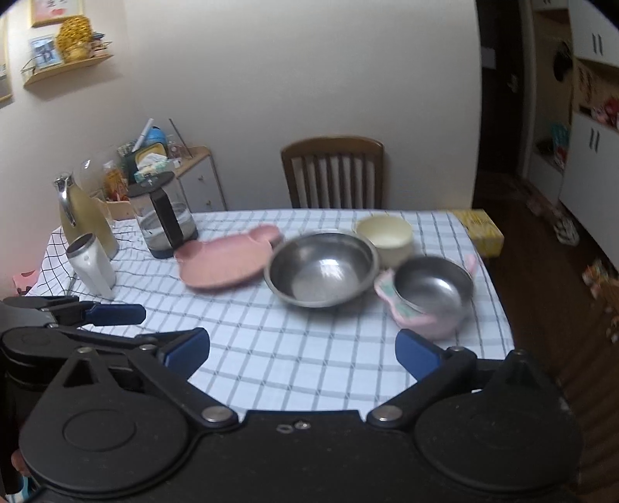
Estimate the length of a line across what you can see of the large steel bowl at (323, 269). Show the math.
Real size ≈ 18.8 cm
Opposite edges: (264, 269), (379, 269)
Apparent size = 379 − 264 = 115 px
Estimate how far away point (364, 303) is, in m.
0.460
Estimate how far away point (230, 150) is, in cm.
130.6
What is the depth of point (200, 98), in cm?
114.6
